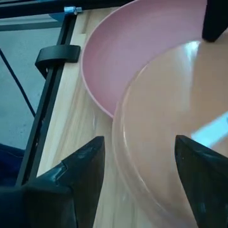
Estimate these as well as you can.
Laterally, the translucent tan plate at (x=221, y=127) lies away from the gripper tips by 59 millimeters to the right.
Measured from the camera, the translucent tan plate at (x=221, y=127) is 138 millimeters away.
